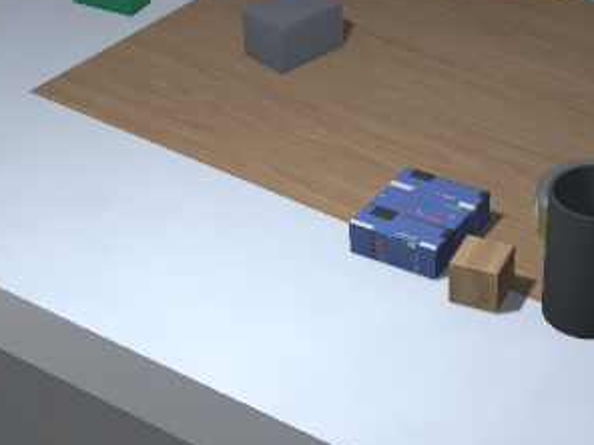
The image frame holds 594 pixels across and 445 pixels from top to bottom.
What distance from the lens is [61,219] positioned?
3.889 ft

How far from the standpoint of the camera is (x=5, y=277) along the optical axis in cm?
112.9

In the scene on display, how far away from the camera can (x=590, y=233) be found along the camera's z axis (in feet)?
3.257

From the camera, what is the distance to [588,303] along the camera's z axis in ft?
3.360

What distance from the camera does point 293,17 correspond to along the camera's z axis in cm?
134.3

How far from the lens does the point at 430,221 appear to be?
111.4 centimetres

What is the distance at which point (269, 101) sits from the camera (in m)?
1.315

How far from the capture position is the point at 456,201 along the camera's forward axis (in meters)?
1.134

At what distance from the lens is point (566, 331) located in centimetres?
104.5

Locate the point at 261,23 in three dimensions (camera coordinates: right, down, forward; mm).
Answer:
(-29, -168, 1341)
